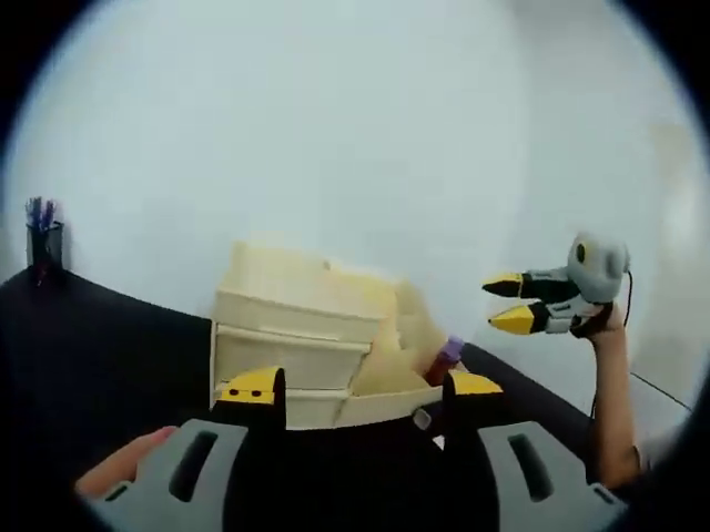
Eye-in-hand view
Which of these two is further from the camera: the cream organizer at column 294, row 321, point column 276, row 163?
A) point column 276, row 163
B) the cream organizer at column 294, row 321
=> A
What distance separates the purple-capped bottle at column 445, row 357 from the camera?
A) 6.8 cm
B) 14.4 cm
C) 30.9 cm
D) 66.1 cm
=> C
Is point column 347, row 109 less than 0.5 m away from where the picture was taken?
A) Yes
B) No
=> A
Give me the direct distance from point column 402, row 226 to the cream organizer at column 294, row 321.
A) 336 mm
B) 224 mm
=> A
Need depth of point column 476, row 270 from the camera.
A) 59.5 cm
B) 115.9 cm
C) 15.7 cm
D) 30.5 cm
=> A
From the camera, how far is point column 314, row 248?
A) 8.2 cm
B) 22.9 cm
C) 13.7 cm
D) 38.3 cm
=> D
